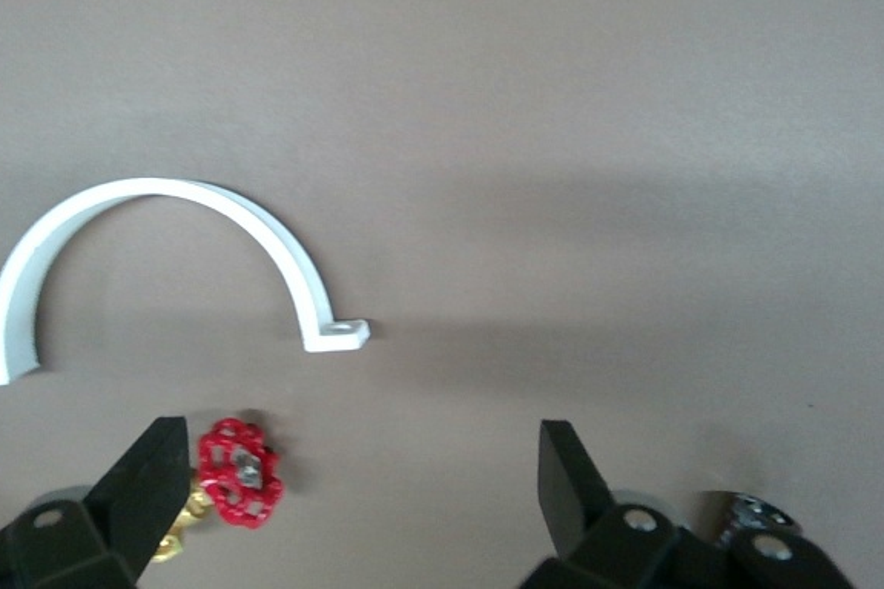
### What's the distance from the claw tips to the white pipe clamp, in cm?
18 cm

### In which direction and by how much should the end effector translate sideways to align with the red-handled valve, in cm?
6 cm left

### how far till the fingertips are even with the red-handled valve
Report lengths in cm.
10 cm

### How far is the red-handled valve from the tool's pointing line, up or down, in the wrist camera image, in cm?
6 cm down

